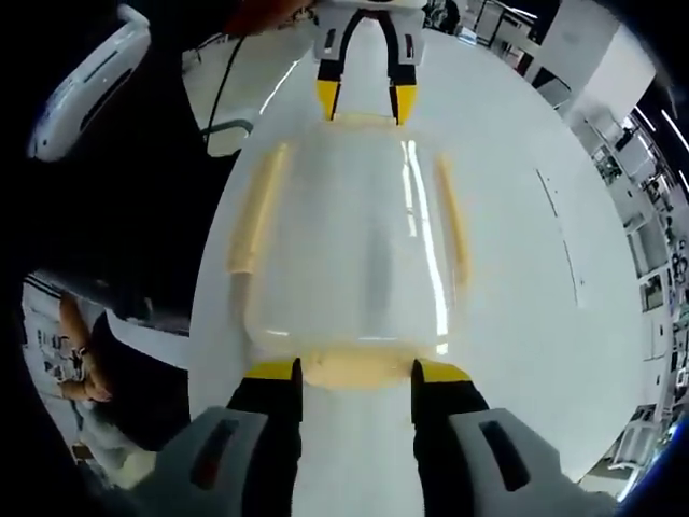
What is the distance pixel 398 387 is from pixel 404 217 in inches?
6.58

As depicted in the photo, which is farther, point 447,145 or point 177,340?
point 447,145

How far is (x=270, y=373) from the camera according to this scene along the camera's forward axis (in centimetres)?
8.7

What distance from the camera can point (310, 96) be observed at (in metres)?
0.355

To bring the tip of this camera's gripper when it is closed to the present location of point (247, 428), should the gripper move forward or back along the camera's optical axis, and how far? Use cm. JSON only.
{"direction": "back", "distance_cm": 7.9}

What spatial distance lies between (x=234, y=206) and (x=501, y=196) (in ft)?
1.290

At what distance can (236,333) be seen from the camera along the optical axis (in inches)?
7.99

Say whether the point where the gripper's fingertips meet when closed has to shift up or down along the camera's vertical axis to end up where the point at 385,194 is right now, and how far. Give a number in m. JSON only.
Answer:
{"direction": "up", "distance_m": 0.122}

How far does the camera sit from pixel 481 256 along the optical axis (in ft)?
0.849

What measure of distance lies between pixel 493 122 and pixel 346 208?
1.591 feet

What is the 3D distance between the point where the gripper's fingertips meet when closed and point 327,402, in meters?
0.108

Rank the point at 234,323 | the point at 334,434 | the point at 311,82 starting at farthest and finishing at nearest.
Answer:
the point at 311,82 → the point at 234,323 → the point at 334,434

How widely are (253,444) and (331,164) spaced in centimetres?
23.4

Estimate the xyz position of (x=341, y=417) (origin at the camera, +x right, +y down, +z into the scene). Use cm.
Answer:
(-1.5, 15.1, 18.4)

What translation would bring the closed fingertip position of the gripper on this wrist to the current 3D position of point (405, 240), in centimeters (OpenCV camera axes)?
(3.2, -7.5, 7.6)

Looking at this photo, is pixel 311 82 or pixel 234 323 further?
pixel 311 82

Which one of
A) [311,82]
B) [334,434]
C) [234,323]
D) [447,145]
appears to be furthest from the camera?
[311,82]

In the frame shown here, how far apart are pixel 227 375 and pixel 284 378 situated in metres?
0.159

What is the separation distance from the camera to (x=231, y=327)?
20.4cm

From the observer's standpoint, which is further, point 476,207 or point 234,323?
point 476,207

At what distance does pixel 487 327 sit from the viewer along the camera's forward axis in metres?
0.227

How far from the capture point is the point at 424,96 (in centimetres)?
39.4

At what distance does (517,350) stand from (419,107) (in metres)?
0.458

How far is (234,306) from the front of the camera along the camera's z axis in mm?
212

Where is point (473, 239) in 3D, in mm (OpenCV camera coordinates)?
(150, -30, 267)

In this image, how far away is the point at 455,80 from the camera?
1.555 feet

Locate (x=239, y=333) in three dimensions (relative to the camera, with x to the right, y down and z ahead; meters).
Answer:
(-0.121, 0.073, 0.203)
